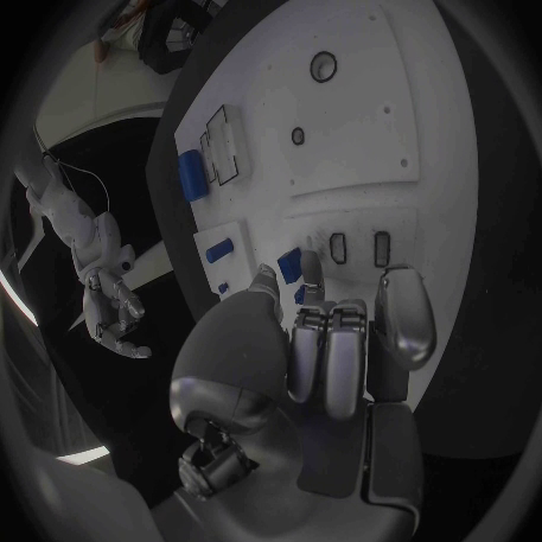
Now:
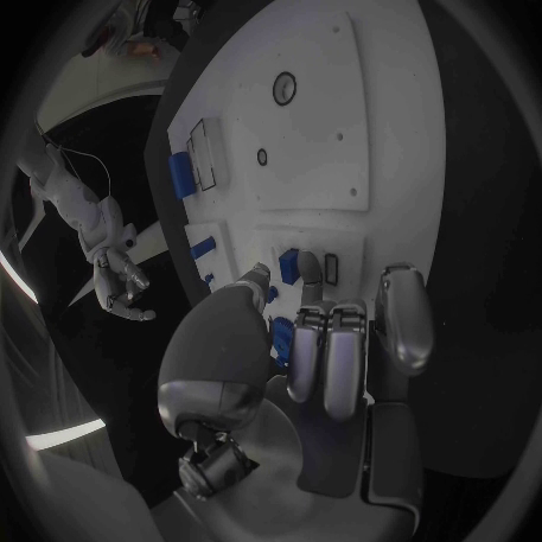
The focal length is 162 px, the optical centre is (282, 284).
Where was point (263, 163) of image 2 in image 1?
[299, 142]
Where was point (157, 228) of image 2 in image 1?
[158, 249]
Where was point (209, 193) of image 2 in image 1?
[225, 191]
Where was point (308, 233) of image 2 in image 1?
[355, 212]
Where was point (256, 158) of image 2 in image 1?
[290, 138]
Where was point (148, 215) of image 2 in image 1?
[149, 237]
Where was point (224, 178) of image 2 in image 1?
[246, 169]
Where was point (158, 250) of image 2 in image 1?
[157, 274]
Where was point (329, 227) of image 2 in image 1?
[375, 205]
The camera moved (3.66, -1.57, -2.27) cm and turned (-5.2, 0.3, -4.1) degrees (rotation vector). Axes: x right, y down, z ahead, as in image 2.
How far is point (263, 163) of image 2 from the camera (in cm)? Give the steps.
Match in image 1: (299, 142)
Lens distortion: too large to triangulate
Estimated depth ~ 12.5 cm
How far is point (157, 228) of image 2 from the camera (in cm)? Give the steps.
Match in image 1: (158, 249)
Lens distortion: too large to triangulate
Estimated depth ~ 108.7 cm
